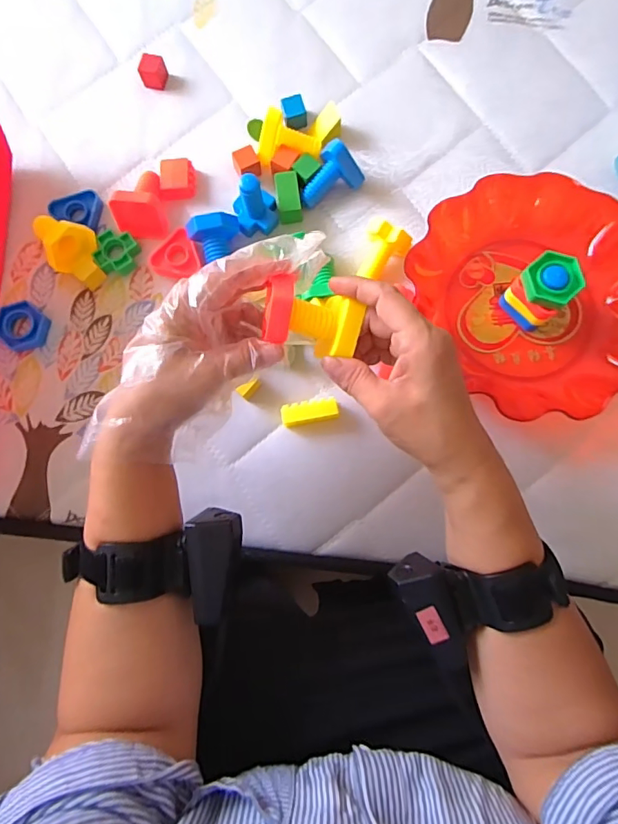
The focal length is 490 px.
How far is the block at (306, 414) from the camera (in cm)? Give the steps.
Opposite edges: (281, 418), (338, 406)
Real span ≈ 5.1 cm
Span in pixels = √((338 − 281)² + (418 − 406)²) = 58 px
Depth = focal length × real span ÷ span in pixels = 490 × 5.1 ÷ 58 = 43.1 cm
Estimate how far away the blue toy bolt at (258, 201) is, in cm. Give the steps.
Opposite edges: (242, 174), (268, 234)
Real span ≈ 5.8 cm
Span in pixels = √((268 − 242)² + (234 − 174)²) = 65 px
Depth = focal length × real span ÷ span in pixels = 490 × 5.8 ÷ 65 = 43.7 cm
